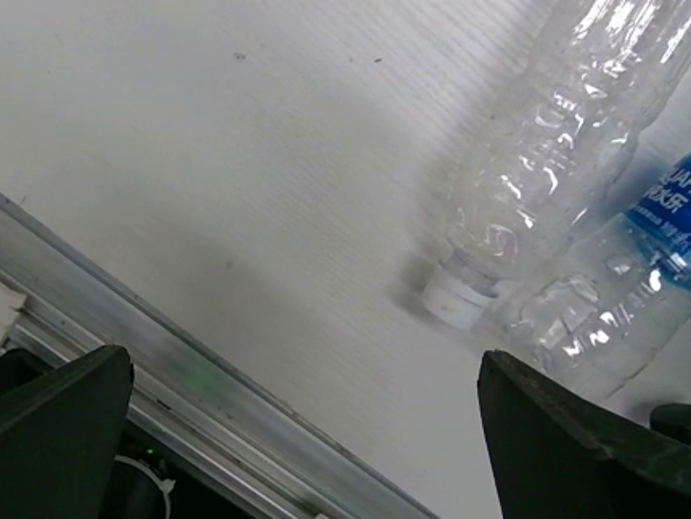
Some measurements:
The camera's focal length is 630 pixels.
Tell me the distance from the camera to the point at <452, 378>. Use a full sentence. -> The distance from the camera to the point at <452, 378> comes out to 34.9 centimeters.
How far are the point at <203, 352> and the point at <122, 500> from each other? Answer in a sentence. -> The vector from the point at <203, 352> to the point at <122, 500> has a length of 8.7 centimeters.
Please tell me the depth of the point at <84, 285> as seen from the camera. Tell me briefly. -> The camera depth at the point at <84, 285> is 34.0 centimeters.
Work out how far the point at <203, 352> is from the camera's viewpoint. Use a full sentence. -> The distance from the camera to the point at <203, 352> comes out to 34.8 centimeters.
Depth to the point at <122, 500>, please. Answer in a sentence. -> Seen from the camera, the point at <122, 500> lies at a depth of 31.3 centimeters.
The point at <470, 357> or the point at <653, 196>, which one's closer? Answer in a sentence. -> Between the point at <653, 196> and the point at <470, 357>, the one more in the foreground is the point at <653, 196>.
